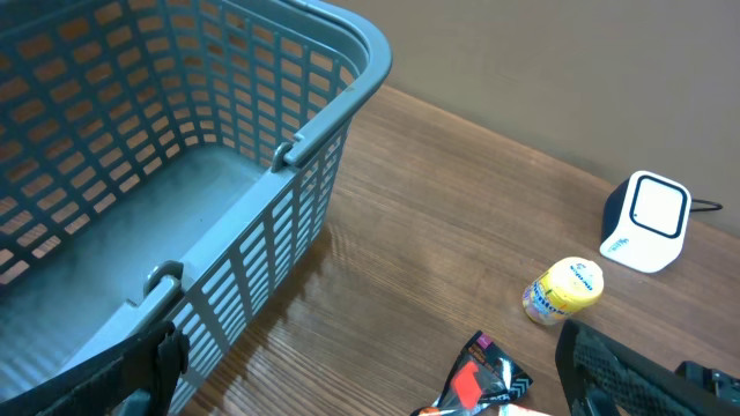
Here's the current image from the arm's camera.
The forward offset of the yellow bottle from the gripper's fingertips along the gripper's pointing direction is 10.7 inches.
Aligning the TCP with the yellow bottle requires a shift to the right.
